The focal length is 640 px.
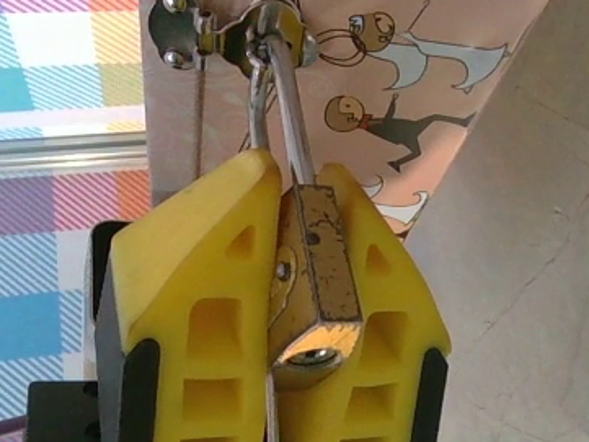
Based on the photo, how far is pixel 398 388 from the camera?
0.12m

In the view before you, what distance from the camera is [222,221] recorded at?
10.4 cm

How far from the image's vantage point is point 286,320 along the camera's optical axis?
10.2cm

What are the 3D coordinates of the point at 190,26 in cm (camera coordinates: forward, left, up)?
(14.5, 2.3, 4.3)

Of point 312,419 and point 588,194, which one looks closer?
point 312,419

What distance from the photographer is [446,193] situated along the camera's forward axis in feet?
0.96

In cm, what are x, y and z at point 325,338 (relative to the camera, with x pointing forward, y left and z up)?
(9.8, -0.5, -1.8)

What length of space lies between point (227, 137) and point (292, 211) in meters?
0.08

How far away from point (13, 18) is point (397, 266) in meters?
0.70

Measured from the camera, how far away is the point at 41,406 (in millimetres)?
150

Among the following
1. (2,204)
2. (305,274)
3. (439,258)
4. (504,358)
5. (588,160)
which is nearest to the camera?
(305,274)

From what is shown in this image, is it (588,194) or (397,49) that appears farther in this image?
(588,194)

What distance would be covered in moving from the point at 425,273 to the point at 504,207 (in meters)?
0.08

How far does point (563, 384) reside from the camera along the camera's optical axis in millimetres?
218

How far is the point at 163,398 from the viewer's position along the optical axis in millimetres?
102

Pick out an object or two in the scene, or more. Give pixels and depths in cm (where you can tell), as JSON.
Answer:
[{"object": "key", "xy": [271, 433]}, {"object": "small brass padlock", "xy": [312, 286], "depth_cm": 9.7}]

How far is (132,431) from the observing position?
0.329 feet

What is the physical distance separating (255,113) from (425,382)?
0.231 feet
